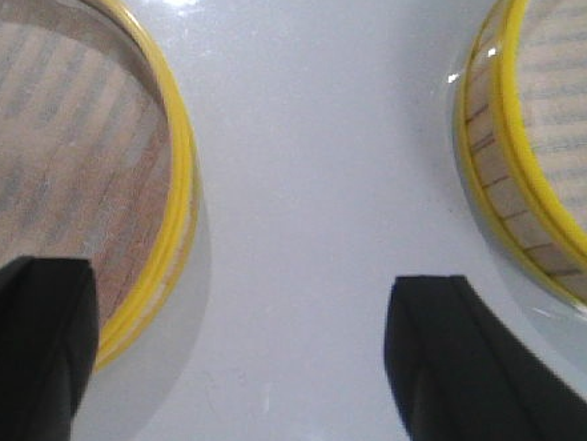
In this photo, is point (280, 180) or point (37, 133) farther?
point (280, 180)

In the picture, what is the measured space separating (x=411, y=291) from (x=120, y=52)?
0.260m

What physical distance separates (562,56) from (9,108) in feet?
0.933

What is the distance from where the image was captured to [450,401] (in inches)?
3.23

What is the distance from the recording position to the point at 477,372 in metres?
0.088

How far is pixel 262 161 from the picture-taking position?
0.355 m

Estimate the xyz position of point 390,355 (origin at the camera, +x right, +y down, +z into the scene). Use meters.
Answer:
(0.016, 0.022, 0.114)

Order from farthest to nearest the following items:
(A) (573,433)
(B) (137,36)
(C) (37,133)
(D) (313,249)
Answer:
(D) (313,249) → (C) (37,133) → (B) (137,36) → (A) (573,433)

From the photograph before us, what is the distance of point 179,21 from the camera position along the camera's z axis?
1.190 feet

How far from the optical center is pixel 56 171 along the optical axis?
320mm

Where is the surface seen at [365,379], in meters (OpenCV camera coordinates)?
(0.036, 0.079, 0.342)

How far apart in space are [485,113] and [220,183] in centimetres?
14.0

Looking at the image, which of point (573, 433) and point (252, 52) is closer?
point (573, 433)

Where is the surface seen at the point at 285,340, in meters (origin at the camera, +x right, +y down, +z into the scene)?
(-0.004, 0.061, 0.342)

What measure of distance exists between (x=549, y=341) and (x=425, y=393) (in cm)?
28.5

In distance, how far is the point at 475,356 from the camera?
91 millimetres

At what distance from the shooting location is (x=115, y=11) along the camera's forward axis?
295 millimetres

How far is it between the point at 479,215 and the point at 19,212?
0.238m

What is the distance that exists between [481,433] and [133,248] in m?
0.260

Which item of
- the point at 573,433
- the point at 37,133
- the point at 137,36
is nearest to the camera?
the point at 573,433

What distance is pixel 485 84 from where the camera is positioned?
0.323 meters

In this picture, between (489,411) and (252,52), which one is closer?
(489,411)

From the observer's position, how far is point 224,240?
1.142ft
